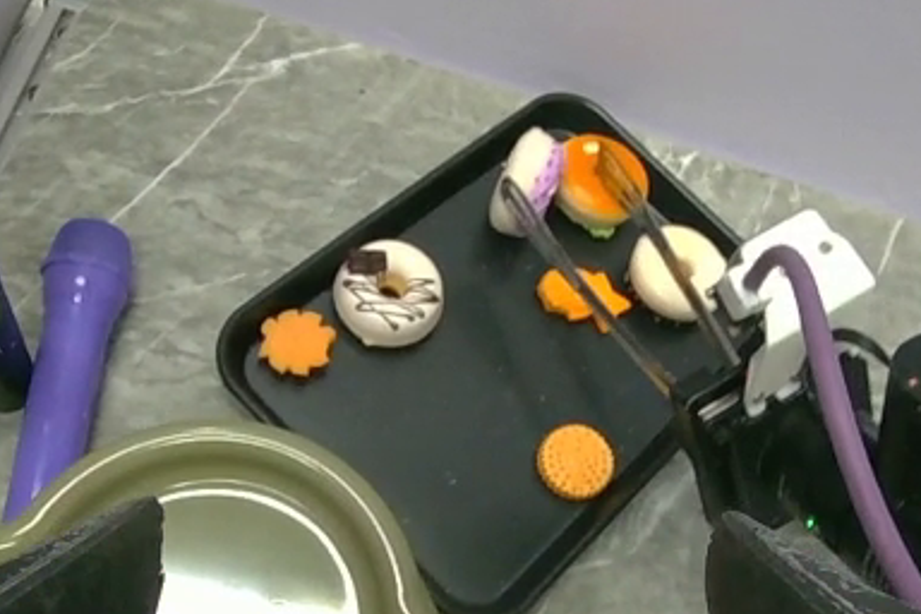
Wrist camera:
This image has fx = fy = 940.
1. If the purple cylinder at (85, 272) were in the middle of the frame, which direction, right or left, would the camera turn to put the white donut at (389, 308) there instead?
right
2. Copying the photo's arrangement of the white donut and the purple cylinder at (85, 272) onto a shelf, which side would the white donut occupy, right or left?
right
